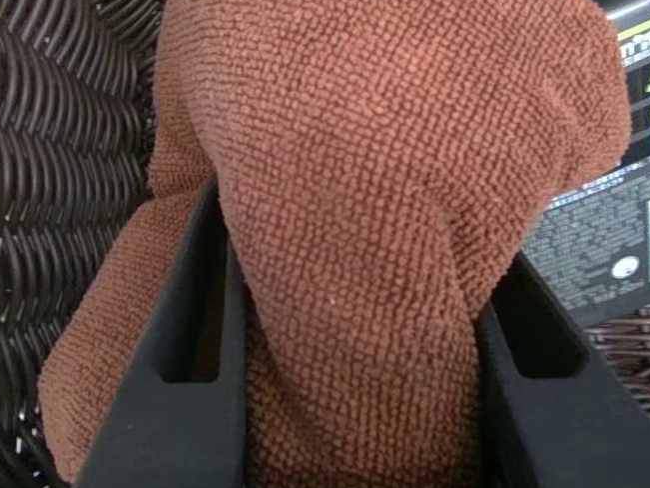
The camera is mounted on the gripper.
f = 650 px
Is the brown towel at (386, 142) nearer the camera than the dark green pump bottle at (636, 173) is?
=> yep
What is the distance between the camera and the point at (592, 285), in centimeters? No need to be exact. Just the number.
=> 19
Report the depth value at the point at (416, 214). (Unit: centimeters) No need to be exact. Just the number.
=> 7
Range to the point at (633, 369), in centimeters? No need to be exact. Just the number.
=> 24
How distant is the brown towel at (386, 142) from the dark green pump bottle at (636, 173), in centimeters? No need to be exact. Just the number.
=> 12
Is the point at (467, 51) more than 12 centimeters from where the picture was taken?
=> nope
